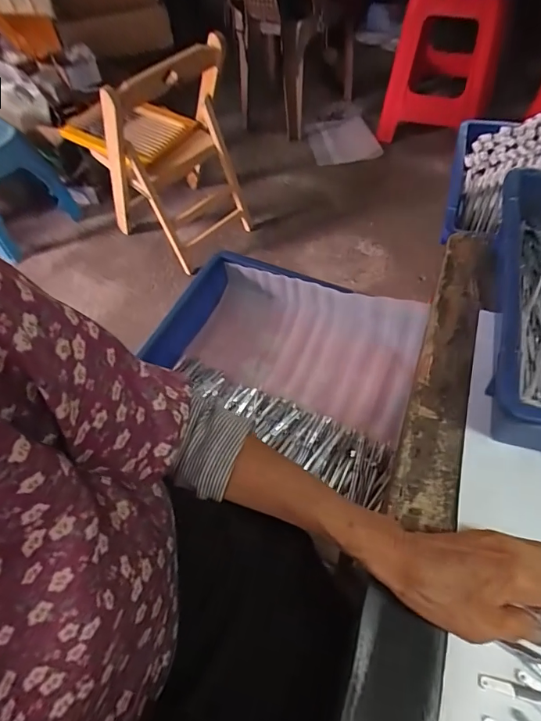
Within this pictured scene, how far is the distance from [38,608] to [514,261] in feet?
1.59

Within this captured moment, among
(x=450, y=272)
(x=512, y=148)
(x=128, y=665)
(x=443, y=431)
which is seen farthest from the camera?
(x=512, y=148)

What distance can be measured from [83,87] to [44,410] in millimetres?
2240

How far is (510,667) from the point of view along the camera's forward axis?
0.916 feet

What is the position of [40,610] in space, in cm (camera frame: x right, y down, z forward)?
(-12.5, 13.6, 23.9)

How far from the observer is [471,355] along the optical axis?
408mm

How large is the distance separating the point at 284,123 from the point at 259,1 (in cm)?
54.6

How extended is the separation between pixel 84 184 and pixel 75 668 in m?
2.09

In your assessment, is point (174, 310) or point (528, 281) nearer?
point (528, 281)

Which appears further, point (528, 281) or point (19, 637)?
point (528, 281)

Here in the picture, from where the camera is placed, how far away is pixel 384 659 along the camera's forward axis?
0.908 feet

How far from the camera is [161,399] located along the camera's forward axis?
0.964ft

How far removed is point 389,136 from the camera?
215.8cm

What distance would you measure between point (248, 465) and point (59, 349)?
0.16 metres

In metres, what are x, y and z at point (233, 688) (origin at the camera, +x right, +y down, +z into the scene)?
(-0.033, 0.287, 0.384)

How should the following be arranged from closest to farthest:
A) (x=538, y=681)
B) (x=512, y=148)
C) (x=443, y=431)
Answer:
(x=538, y=681)
(x=443, y=431)
(x=512, y=148)

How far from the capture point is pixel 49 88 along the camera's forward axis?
2.08 metres

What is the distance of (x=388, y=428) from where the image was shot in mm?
598

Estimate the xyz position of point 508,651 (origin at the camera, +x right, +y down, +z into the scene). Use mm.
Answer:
(154, 188, 283)

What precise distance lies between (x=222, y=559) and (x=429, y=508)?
20.5 centimetres

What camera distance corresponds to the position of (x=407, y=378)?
577 millimetres

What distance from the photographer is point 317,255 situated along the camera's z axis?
1.50 meters

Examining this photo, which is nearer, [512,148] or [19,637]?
[19,637]
